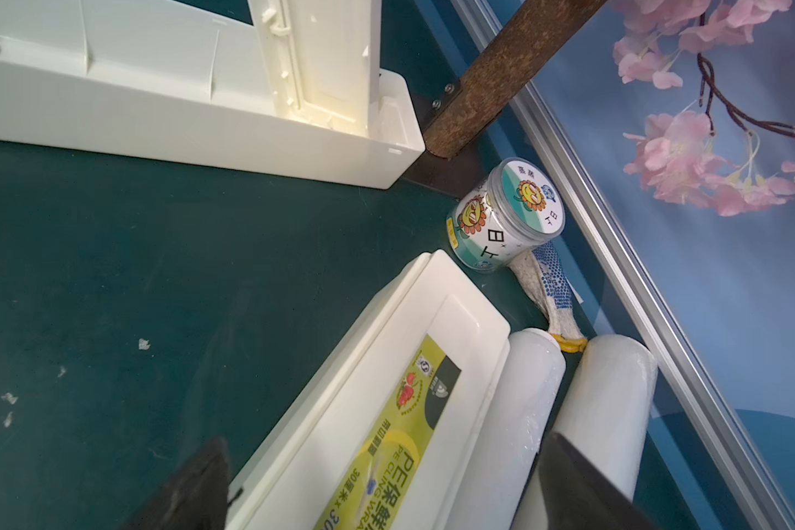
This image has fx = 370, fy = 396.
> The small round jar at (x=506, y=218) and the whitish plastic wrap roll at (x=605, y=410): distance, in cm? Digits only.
18.9
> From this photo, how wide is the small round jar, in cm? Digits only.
7.4
